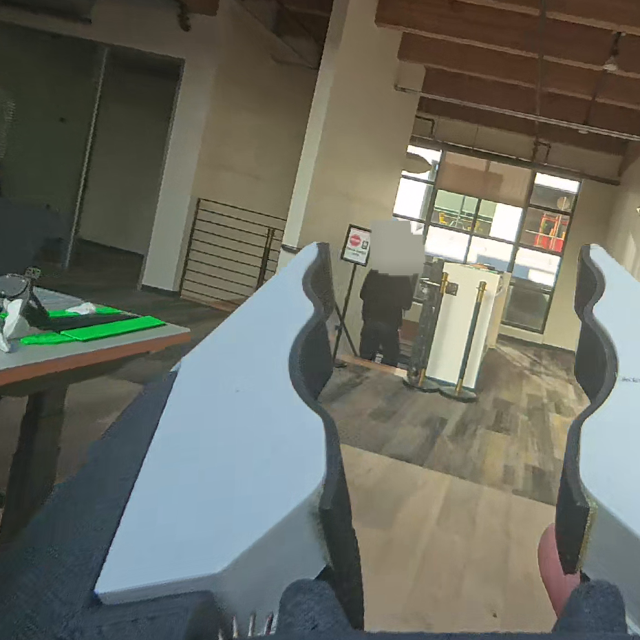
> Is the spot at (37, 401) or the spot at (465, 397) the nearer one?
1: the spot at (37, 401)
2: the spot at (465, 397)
1
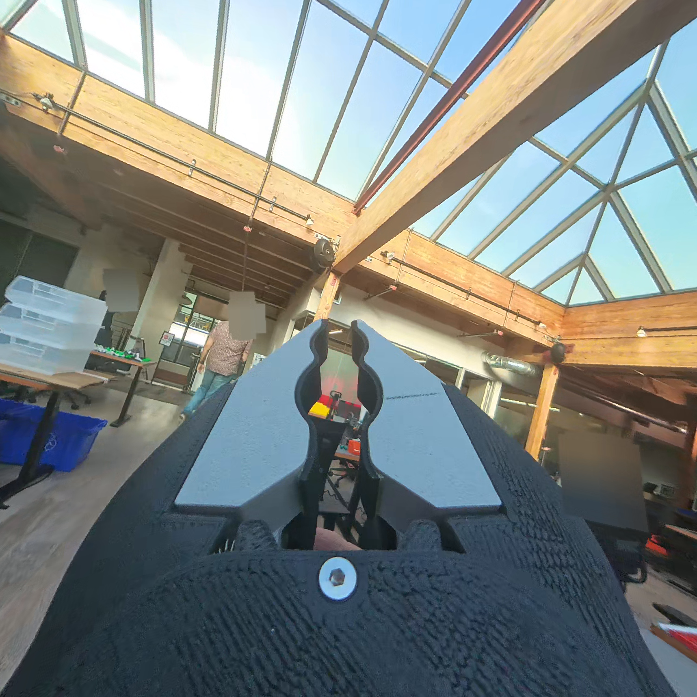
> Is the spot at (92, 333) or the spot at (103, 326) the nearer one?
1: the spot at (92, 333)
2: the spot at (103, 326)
1
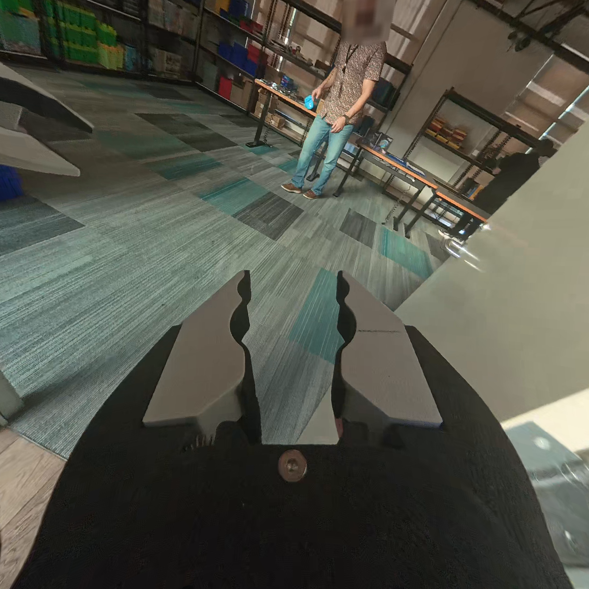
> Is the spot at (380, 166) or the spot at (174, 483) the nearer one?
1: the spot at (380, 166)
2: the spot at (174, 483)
2
